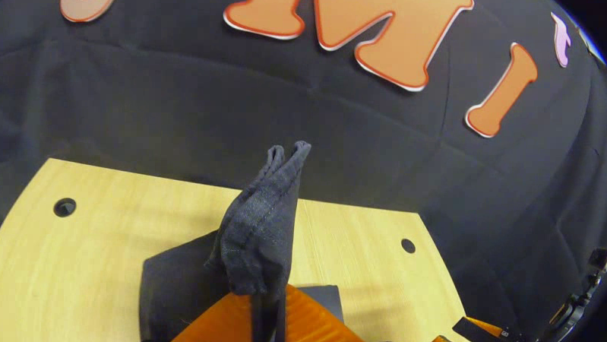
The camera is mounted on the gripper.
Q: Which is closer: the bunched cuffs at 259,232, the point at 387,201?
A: The bunched cuffs at 259,232.
